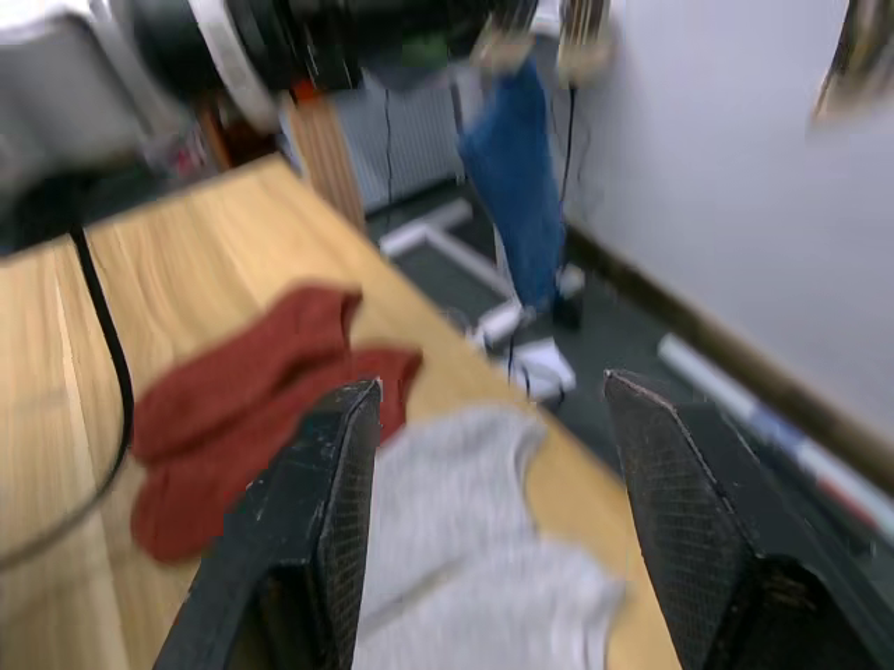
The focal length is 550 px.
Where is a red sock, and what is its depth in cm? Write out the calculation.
Pixel: (210, 391)
Endpoints: (133, 435), (359, 296)
Span in the image = sqrt((359 - 133)**2 + (435 - 296)**2) = 265 px
Physical span ~ 16.9 cm
Distance from the camera = focal length * physical span / span in the image = 550 * 16.9 / 265 = 35.1 cm
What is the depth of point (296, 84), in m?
0.198
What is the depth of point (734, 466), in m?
0.066
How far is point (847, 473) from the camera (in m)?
0.893
